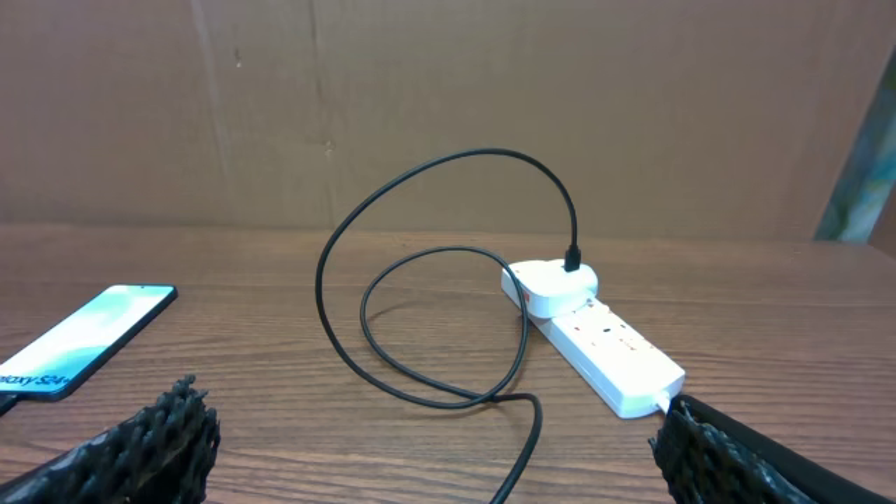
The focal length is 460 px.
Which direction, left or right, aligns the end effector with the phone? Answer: left
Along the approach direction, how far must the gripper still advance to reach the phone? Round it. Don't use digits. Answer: twenty-two centimetres
